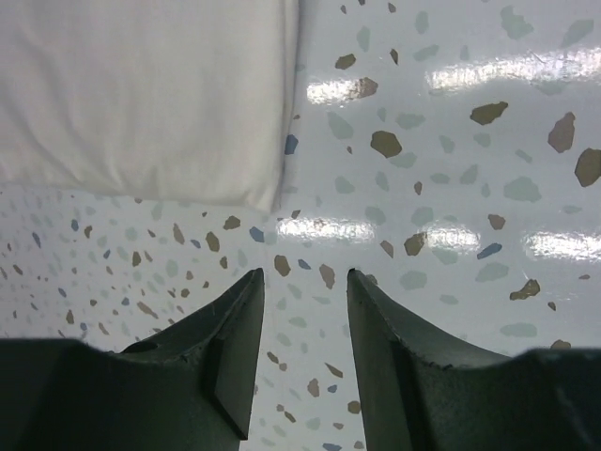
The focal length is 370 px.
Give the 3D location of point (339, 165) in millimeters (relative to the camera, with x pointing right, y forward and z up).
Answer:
(22, 259, 46)

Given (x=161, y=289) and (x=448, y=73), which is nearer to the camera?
(x=448, y=73)

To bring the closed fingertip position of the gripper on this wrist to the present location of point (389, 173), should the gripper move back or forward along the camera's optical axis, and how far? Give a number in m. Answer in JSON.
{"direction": "forward", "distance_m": 0.097}

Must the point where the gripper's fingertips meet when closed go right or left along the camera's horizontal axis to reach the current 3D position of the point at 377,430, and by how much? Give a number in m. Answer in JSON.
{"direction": "right", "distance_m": 0.018}

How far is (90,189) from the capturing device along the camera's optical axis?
384 millimetres

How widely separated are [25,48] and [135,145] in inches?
6.26

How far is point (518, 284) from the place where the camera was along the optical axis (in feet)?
0.762

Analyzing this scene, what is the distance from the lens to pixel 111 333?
45.1cm

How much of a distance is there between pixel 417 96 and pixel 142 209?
10.70 inches

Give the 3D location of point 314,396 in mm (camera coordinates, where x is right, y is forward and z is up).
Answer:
(6, 338, -152)

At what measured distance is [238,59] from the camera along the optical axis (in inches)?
10.45

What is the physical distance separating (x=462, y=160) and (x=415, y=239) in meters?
0.060

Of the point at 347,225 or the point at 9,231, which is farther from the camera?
the point at 9,231

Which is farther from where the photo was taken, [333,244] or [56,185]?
[56,185]

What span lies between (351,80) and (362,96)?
0.012m

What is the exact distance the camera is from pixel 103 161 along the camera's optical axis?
1.188 feet

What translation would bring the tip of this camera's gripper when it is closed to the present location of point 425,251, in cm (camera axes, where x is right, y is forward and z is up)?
(8.2, 10.3, 0.4)

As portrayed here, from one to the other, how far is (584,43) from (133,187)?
0.356 meters

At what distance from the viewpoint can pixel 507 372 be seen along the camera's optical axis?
0.037 metres

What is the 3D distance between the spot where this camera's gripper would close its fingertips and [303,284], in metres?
0.156

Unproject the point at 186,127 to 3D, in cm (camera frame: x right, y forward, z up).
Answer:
(-10.1, 30.6, 8.6)

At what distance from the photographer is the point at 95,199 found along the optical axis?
386 millimetres

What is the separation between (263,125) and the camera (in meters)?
0.272

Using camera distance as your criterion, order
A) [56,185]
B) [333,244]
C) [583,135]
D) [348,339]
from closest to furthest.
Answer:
1. [583,135]
2. [333,244]
3. [348,339]
4. [56,185]

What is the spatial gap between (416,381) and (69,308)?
0.540 m

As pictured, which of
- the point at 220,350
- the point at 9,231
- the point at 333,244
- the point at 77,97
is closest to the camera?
the point at 220,350

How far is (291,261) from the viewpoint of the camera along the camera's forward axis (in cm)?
30.2
